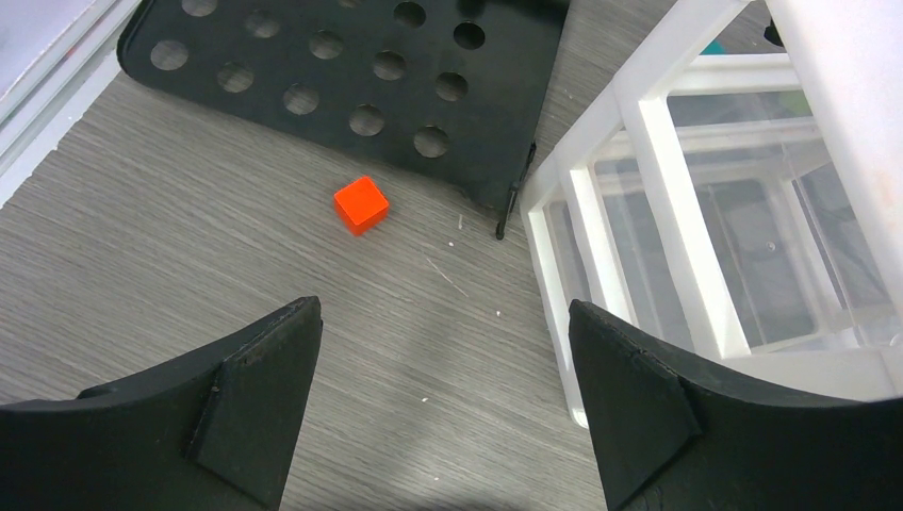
- What is the projected distance from the fingertips to the black perforated plate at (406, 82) along the approach direction?
Options: 1.0 inches | 2.1 inches | 4.2 inches | 8.7 inches
- 8.7 inches
- Is the tool tip left of the orange block?
Options: No | Yes
- No
- Forward gap along the approach axis between gripper tips and the orange block?
Options: 2.6 inches | 4.8 inches
- 4.8 inches
- For alignment with the black perforated plate, would you move the gripper left or right?
Options: right | left
- left
